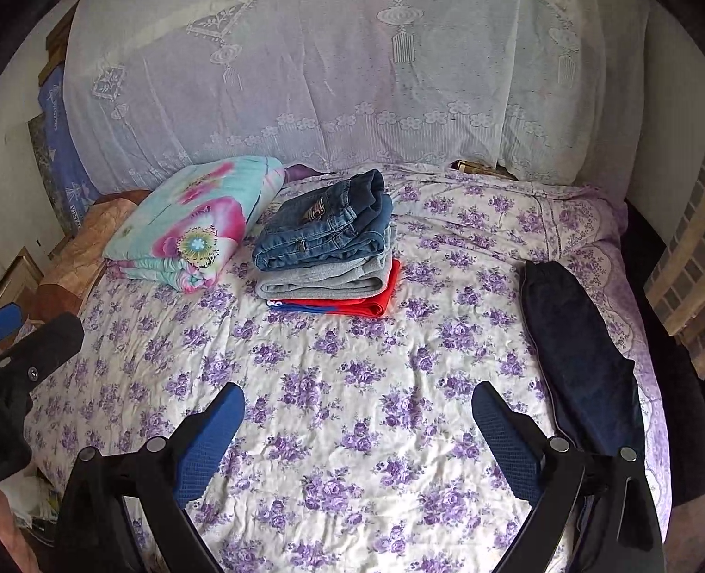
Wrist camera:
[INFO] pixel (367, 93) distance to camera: 55.9 centimetres.
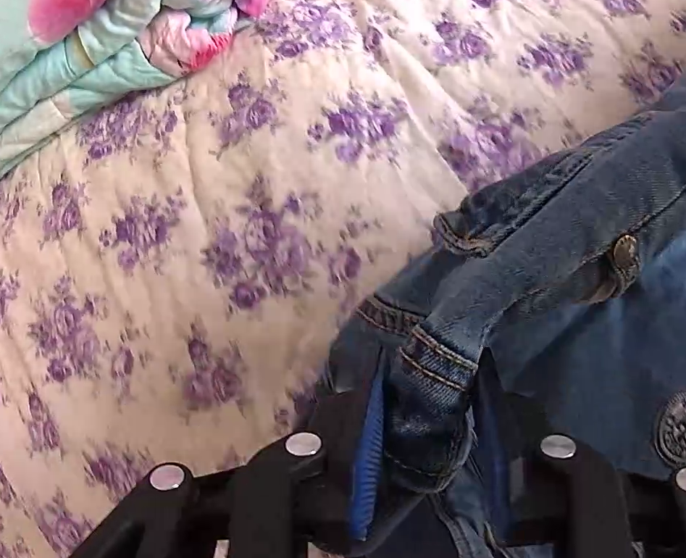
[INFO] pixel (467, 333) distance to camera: 10.2 centimetres.
